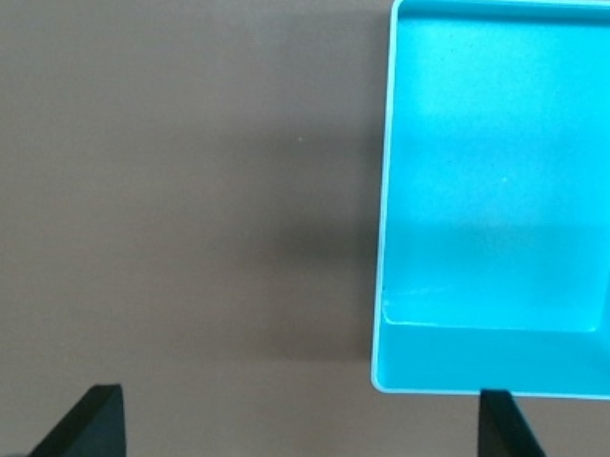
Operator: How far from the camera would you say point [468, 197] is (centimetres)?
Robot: about 55 centimetres
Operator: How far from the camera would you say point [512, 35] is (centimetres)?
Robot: about 50 centimetres
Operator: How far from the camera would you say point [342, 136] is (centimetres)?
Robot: about 54 centimetres
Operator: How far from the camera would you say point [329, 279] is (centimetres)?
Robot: about 59 centimetres
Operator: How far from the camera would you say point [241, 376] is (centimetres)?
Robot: about 63 centimetres
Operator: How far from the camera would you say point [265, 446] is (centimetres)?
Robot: about 66 centimetres
